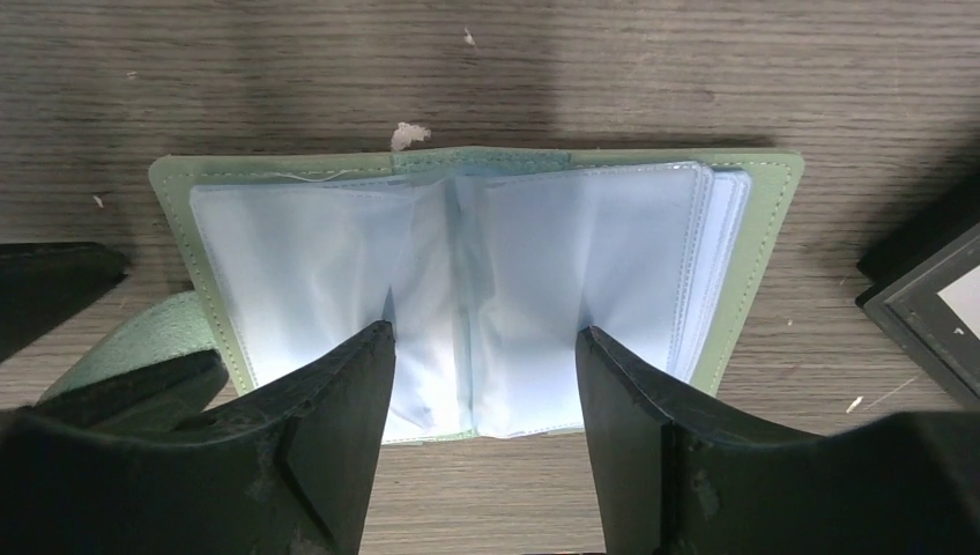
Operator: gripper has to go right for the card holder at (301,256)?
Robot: No
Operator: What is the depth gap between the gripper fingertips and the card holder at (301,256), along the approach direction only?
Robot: It's 0.6 centimetres.
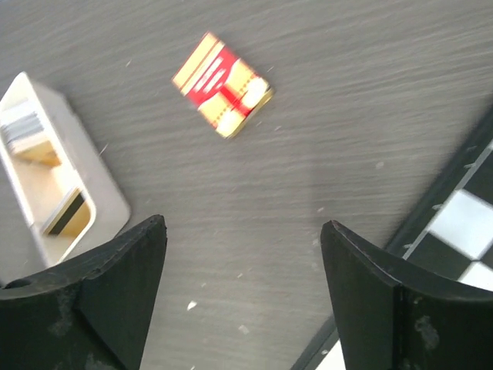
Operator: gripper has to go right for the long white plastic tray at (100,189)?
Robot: No
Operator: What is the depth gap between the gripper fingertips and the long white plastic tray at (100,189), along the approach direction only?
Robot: It's 16.0 centimetres.
